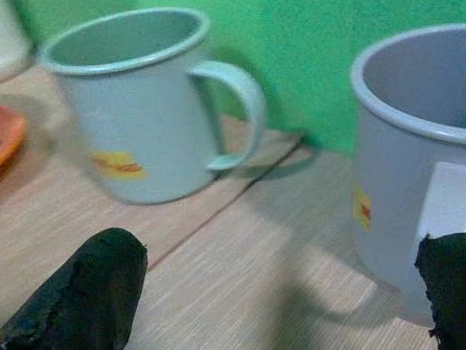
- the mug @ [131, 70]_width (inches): 3
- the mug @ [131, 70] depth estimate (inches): 8
